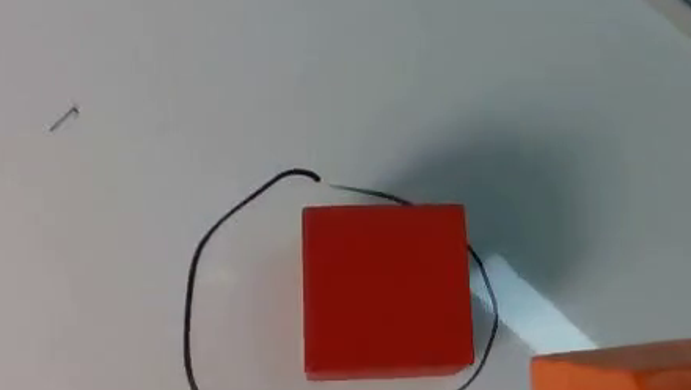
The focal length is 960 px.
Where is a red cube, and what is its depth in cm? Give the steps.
Pixel: (387, 313)
Opposite edges: (385, 206), (389, 376)
Apparent size = sqrt((389 - 385)**2 + (376 - 206)**2) = 170 px
Physical size ~ 4.9 cm
Distance = focal length * physical size / apparent size = 960 * 4.9 / 170 = 27.7 cm
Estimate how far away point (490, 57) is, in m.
0.368
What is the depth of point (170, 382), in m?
0.323
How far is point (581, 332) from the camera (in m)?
0.346
